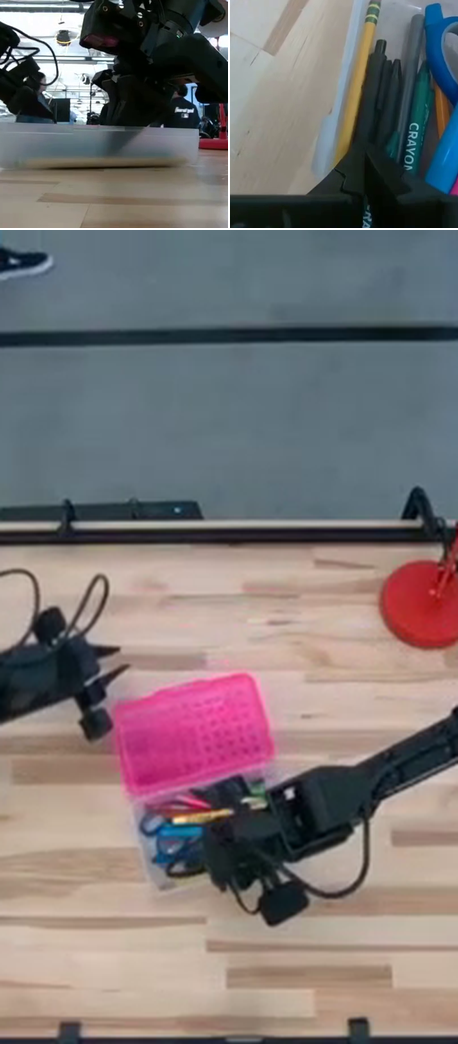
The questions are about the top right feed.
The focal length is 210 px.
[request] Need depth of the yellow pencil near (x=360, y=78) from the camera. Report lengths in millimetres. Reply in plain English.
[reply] The yellow pencil near (x=360, y=78) appears at a camera distance of 112 mm.
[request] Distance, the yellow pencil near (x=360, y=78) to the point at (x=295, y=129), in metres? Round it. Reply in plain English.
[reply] The estimated distance from the point at (x=295, y=129) to the yellow pencil near (x=360, y=78) is 0.05 m.
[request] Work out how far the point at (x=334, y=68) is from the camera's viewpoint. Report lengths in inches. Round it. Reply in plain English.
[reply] In camera coordinates, the point at (x=334, y=68) has a depth of 5 in.
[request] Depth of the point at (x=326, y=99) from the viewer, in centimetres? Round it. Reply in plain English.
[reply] The point at (x=326, y=99) is at a depth of 12 cm.
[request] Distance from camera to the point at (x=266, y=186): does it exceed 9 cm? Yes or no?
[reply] Yes.
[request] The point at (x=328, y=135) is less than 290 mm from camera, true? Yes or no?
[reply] Yes.
